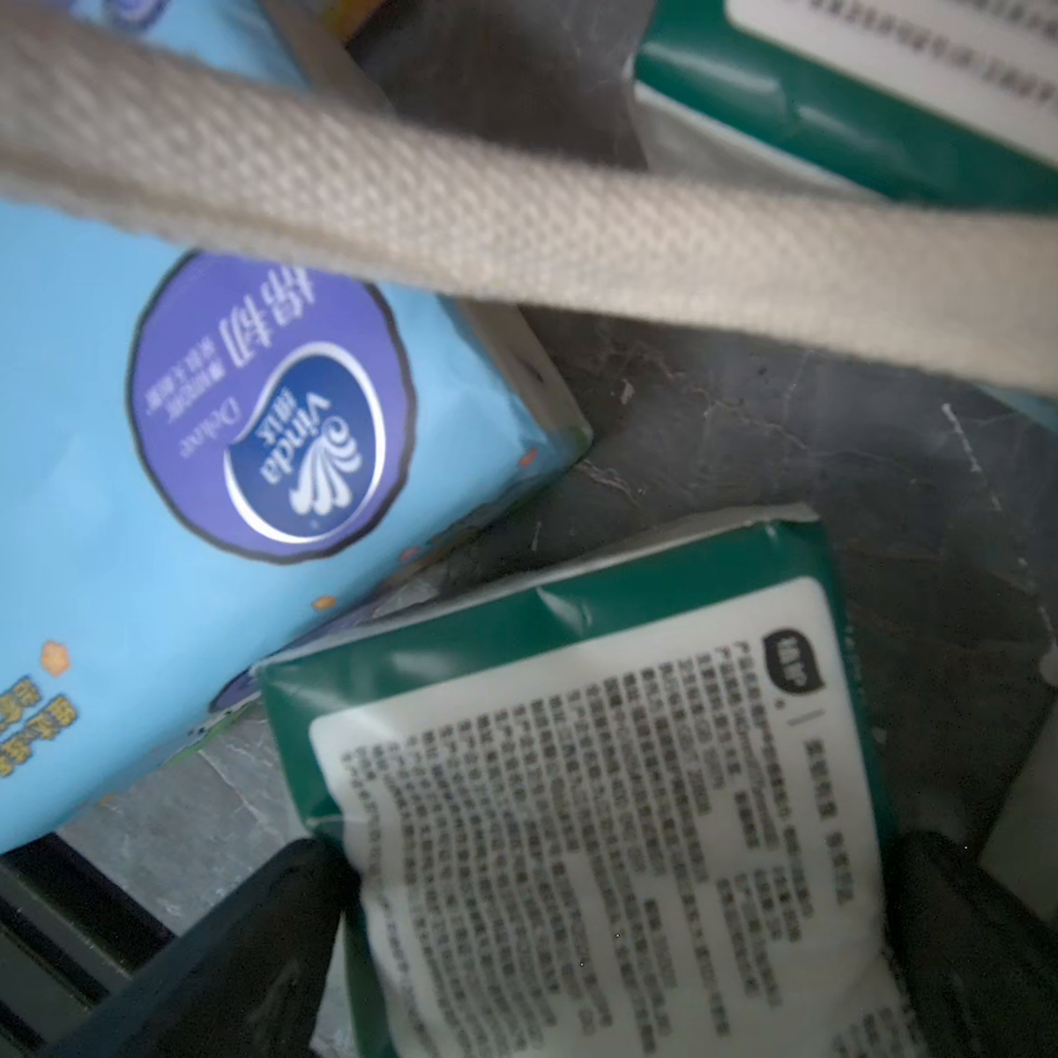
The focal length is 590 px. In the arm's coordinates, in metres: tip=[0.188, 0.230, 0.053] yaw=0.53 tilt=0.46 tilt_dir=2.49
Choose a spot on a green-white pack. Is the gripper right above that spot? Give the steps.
Green-white pack: pixel (612, 778)
Spot straight below the gripper: (619, 865)
Offset right in the picture ≈ 0.000 m
Offset up in the picture ≈ 0.016 m
Picture right, in the arm's axes = (cos(yaw), sin(yaw)) = (cos(0.53), sin(0.53)) = (0.863, 0.506)
Picture up, in the arm's axes = (-sin(yaw), cos(yaw)) = (-0.506, 0.863)
Move = offset right · picture right + offset up · picture up = 0.000 · (0.863, 0.506) + 0.016 · (-0.506, 0.863) = (-0.008, 0.014) m
Target = tip + move = (0.188, 0.230) + (-0.008, 0.014) = (0.180, 0.244) m
Length of the move = √((-0.008)² + 0.014²) = 0.016 m
Lined up (within 0.02 m)? 0.016 < 0.02, so yes
